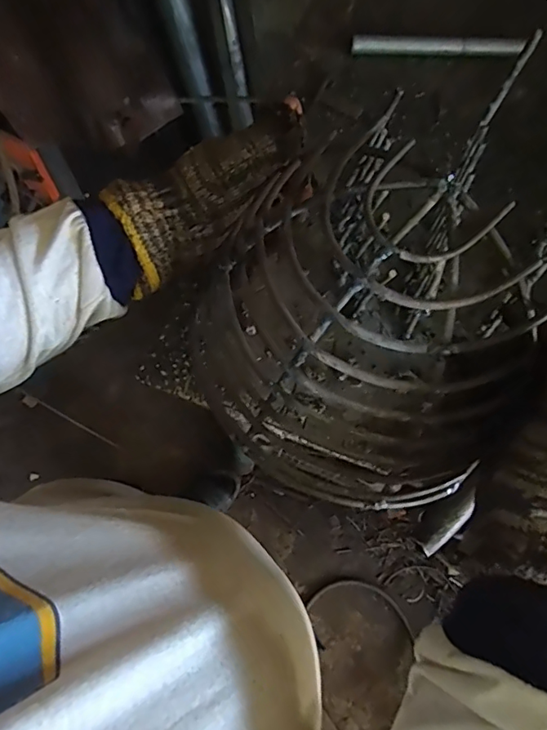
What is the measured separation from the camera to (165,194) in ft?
1.094

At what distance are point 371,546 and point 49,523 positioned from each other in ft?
3.584

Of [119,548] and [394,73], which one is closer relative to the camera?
[119,548]

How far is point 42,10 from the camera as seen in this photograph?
0.812 m

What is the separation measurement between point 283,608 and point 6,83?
99.6cm

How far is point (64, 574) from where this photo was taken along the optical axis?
219 millimetres

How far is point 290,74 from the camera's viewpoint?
0.550 metres

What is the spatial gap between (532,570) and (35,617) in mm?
210

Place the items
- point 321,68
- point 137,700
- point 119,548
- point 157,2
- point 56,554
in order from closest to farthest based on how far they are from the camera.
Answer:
point 137,700
point 56,554
point 119,548
point 321,68
point 157,2

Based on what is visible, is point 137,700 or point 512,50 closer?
point 137,700

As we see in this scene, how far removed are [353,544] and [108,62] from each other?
3.722ft

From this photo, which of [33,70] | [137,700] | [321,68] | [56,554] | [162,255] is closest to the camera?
[137,700]

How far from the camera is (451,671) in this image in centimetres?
24.8

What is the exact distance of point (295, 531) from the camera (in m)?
1.235

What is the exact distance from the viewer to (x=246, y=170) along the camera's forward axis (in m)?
0.328

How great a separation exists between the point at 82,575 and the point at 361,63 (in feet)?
1.821

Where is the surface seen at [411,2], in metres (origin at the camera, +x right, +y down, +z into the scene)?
(0.158, -0.415, 0.593)

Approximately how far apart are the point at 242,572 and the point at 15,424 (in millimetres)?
1182

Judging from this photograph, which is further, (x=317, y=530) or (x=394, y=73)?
(x=317, y=530)

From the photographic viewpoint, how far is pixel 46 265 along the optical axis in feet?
1.027

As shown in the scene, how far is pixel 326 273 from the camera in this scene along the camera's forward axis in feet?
1.523

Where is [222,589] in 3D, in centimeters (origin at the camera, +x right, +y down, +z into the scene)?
(-2.7, 12.1, 27.9)

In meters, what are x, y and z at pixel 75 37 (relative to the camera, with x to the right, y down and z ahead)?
(-0.338, -0.558, 0.885)
